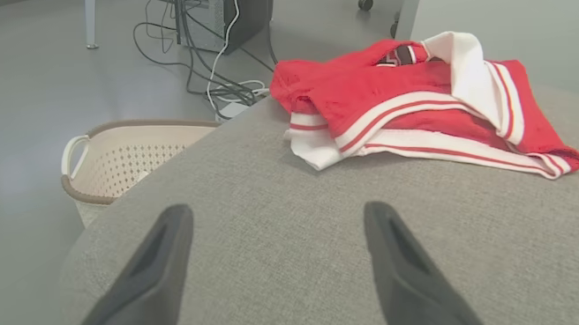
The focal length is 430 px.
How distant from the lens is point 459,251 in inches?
9.93

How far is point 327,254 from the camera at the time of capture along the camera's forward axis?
25.3cm

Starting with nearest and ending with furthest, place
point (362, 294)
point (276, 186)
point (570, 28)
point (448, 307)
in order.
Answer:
1. point (448, 307)
2. point (362, 294)
3. point (276, 186)
4. point (570, 28)

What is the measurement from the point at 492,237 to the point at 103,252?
23.7 cm

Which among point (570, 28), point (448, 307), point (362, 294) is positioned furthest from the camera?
point (570, 28)

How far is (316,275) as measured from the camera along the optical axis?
24.2 centimetres

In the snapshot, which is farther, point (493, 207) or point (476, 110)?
point (476, 110)

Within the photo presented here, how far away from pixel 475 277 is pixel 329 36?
154.9 centimetres

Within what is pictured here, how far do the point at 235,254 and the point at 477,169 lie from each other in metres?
0.184

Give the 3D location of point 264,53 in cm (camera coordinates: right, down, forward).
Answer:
(-8.8, -38.0, 151.3)

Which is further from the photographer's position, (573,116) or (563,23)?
(563,23)

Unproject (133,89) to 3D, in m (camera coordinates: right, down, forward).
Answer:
(-0.444, -0.208, 1.236)

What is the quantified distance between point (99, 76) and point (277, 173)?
1128 mm

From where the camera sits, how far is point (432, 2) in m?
0.772

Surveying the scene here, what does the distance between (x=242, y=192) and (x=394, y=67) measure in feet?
0.563

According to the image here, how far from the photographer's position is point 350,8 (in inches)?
78.97

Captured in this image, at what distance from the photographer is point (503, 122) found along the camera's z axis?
0.326 metres

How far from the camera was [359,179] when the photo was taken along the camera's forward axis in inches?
12.05

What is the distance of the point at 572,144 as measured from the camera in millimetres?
353

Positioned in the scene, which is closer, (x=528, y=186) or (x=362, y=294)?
(x=362, y=294)

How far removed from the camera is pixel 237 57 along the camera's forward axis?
1468 mm

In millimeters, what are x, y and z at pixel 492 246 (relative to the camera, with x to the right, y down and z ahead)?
(118, 49, 255)

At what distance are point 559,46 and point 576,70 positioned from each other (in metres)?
0.049
